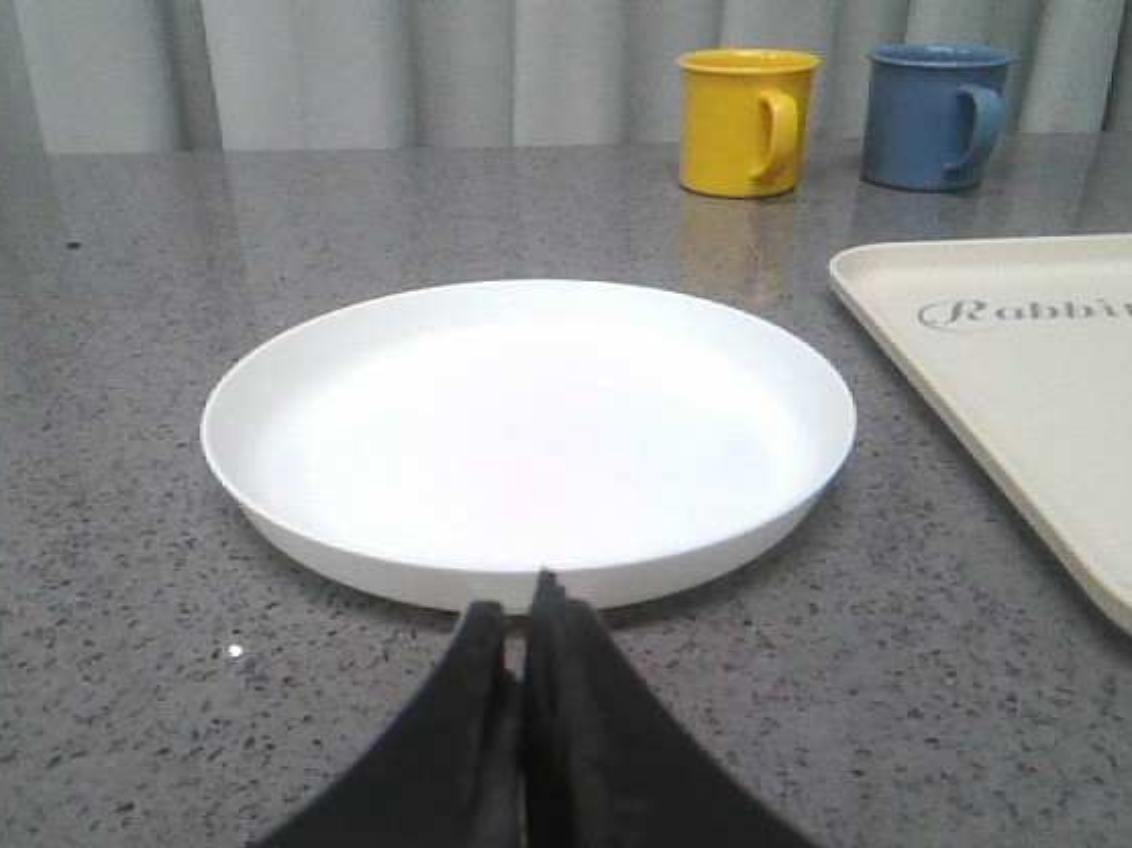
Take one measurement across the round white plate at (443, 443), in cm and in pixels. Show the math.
True size: about 17.0 cm
Edge pixels: (207, 457), (853, 434)
Size in the image = sqrt((853 - 207)^2 + (457 - 434)^2) = 646 px
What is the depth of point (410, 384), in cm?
34.4
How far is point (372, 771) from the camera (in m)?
0.079
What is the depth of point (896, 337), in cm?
34.1
